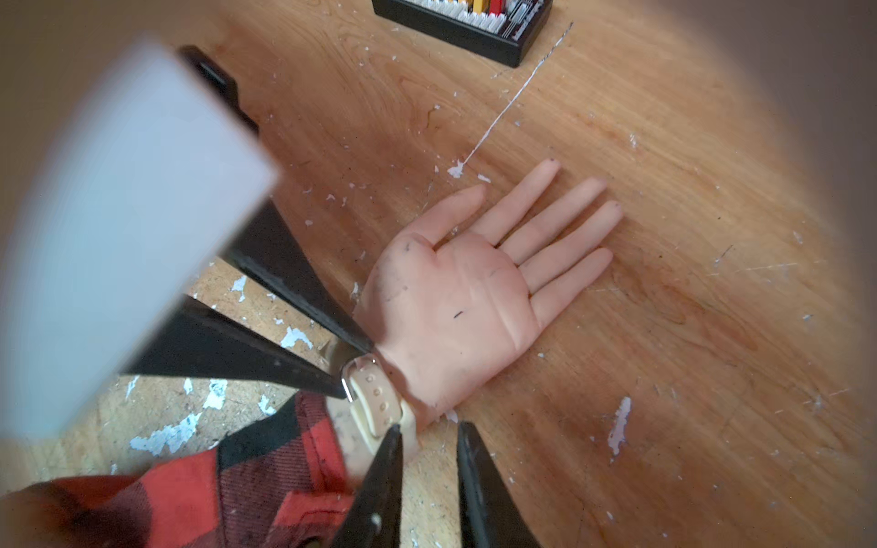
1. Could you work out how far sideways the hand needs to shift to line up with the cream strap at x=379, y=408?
0.8in to the left.
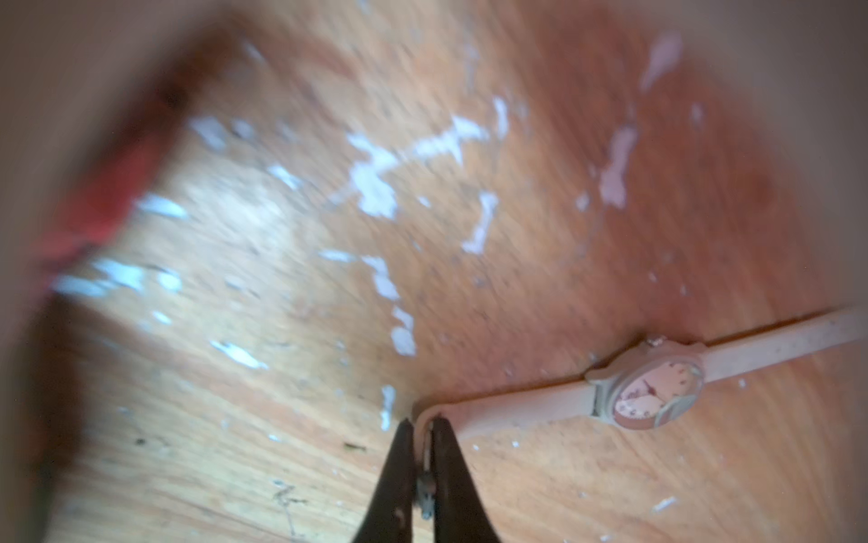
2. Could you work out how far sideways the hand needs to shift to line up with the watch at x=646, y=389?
2.7in to the right.
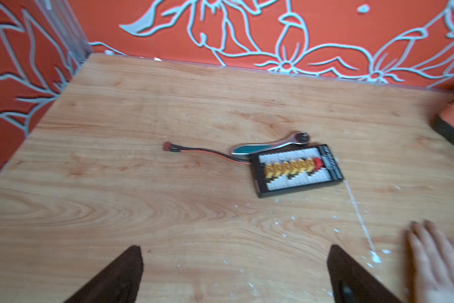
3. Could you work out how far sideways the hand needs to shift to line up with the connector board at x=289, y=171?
3.4in to the right.
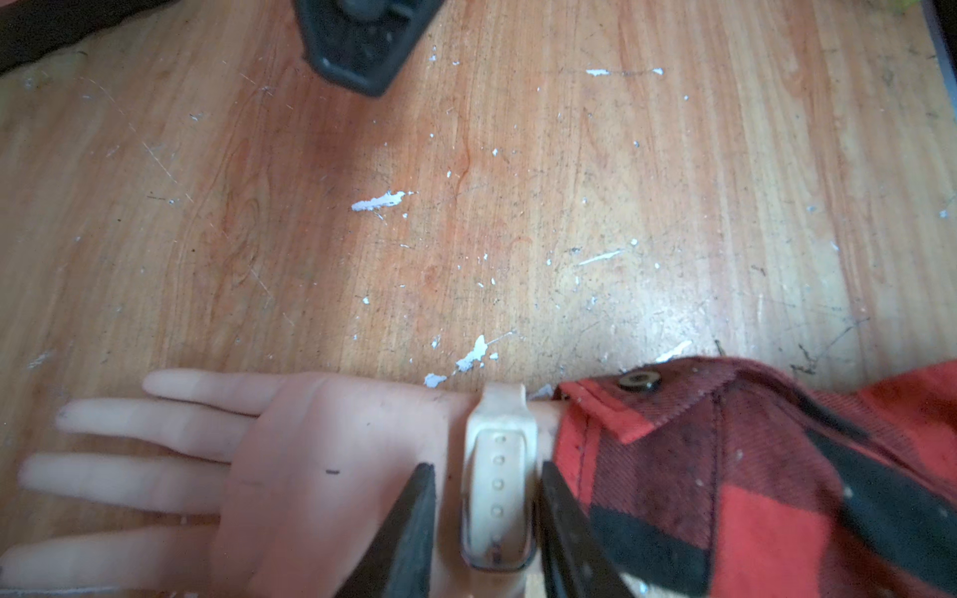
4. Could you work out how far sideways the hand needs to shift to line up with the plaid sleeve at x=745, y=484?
2.8in to the right.
